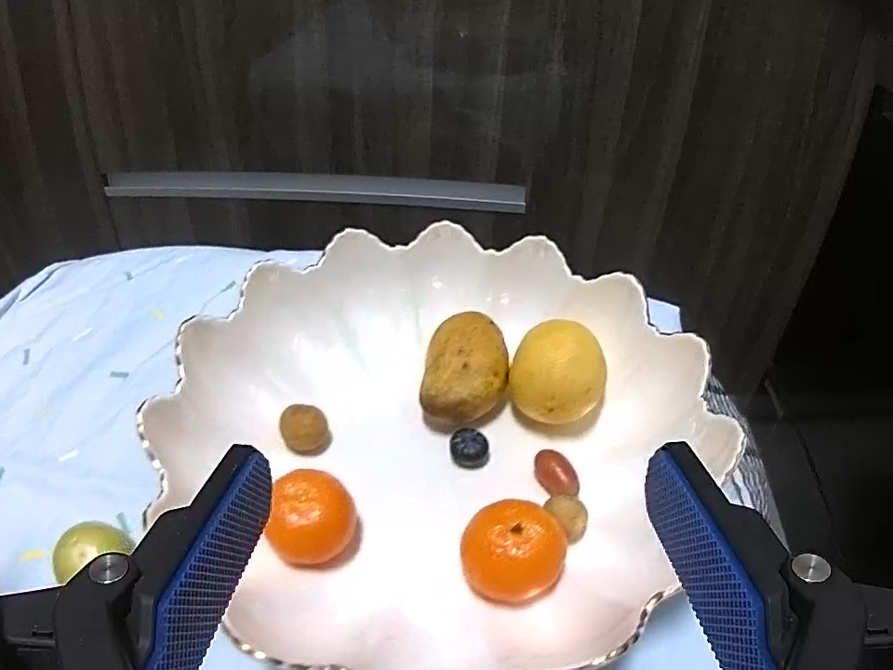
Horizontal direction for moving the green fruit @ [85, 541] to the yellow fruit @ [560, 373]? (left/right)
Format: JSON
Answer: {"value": "right"}
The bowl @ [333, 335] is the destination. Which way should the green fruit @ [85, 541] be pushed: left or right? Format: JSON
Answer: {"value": "right"}
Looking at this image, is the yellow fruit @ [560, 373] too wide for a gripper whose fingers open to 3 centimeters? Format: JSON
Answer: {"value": true}
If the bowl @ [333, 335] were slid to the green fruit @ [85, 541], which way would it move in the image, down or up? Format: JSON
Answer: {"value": "down"}
